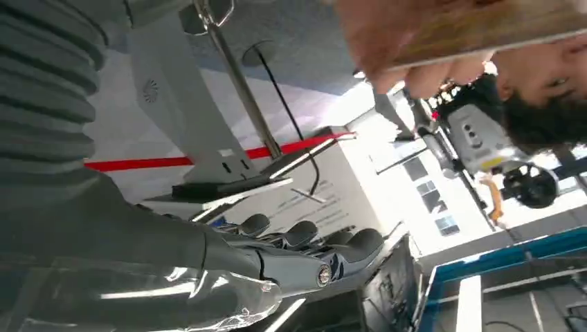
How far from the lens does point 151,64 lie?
3.792 feet

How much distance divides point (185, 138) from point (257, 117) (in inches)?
18.27

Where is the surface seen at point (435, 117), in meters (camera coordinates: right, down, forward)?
(0.847, -0.307, 1.794)

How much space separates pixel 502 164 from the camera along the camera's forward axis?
4.845 ft

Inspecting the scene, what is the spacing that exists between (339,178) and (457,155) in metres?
3.864

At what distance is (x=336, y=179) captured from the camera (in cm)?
565.9

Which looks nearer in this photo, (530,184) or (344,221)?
(530,184)

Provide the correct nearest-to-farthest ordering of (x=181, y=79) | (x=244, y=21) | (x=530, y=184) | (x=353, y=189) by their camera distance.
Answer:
(x=181, y=79) → (x=530, y=184) → (x=244, y=21) → (x=353, y=189)

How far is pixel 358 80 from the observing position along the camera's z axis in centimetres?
414.8

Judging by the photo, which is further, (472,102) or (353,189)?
(353,189)

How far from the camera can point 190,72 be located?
1228mm

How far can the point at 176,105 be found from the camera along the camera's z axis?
43.33 inches

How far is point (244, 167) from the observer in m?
1.141

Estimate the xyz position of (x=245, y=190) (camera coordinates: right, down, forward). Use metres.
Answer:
(-0.167, 0.077, 1.028)

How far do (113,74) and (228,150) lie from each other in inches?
43.69

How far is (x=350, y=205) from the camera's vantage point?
5567mm

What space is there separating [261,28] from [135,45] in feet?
3.427

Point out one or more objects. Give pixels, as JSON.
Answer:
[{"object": "card", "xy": [484, 28]}]
